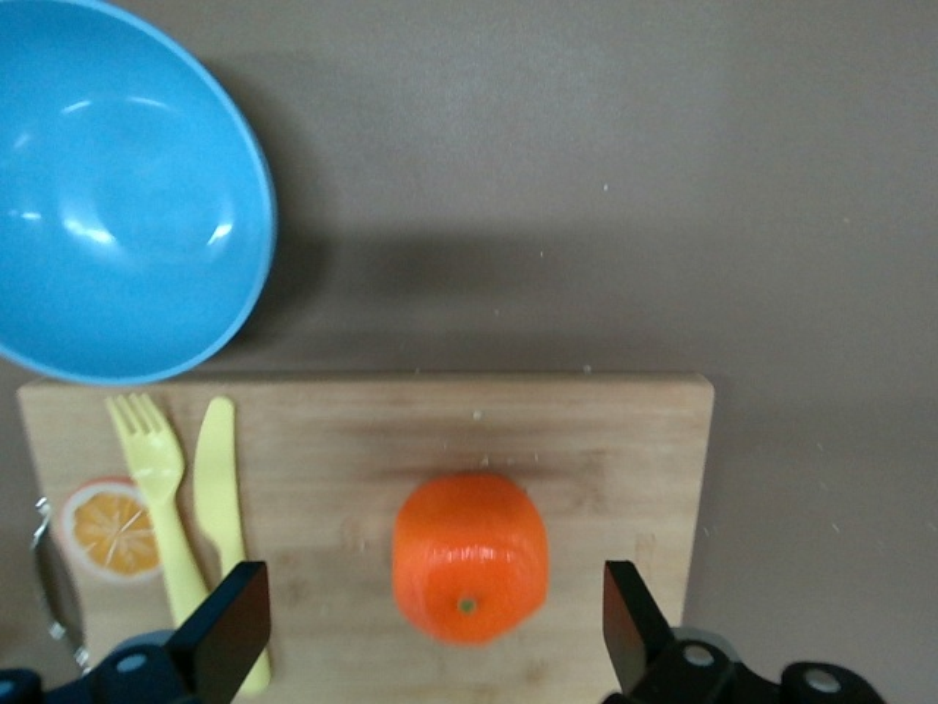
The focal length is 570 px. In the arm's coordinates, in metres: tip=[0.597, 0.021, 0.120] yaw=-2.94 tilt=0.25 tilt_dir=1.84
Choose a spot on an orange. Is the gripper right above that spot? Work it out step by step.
Orange: at (471, 536)
Going straight down, the gripper lands at: (447, 409)
Error right in the image ≈ 0.010 m
Error up in the image ≈ -0.036 m
Image right, in the arm's axes = (cos(yaw), sin(yaw)) = (cos(-2.94), sin(-2.94)) = (-0.980, -0.200)
Image up, in the arm's axes = (-sin(yaw), cos(yaw)) = (0.200, -0.980)
Move = error right · image right + error up · image up = 0.010 · (-0.980, -0.200) + (-0.036) · (0.200, -0.980) = (-0.017, 0.033) m
Target = tip + move = (0.597, 0.021) + (-0.017, 0.033) = (0.580, 0.054) m
Length of the move = √((-0.017)² + 0.033²) = 0.037 m
Lined up (within 0.02 m)? 0.037 ≥ 0.02, so no
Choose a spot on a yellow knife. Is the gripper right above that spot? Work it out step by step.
Yellow knife: at (216, 465)
Going straight down, the gripper lands at: (447, 409)
Error right in the image ≈ -0.113 m
Error up in the image ≈ -0.024 m
Image right, in the arm's axes = (cos(yaw), sin(yaw)) = (cos(-2.94), sin(-2.94)) = (-0.980, -0.200)
Image up, in the arm's axes = (-sin(yaw), cos(yaw)) = (0.200, -0.980)
Move = error right · image right + error up · image up = -0.113 · (-0.980, -0.200) + (-0.024) · (0.200, -0.980) = (0.106, 0.046) m
Target = tip + move = (0.597, 0.021) + (0.106, 0.046) = (0.703, 0.067) m
Length of the move = √(0.106² + 0.046²) = 0.116 m
Lined up (within 0.02 m)? 0.116 ≥ 0.02, so no
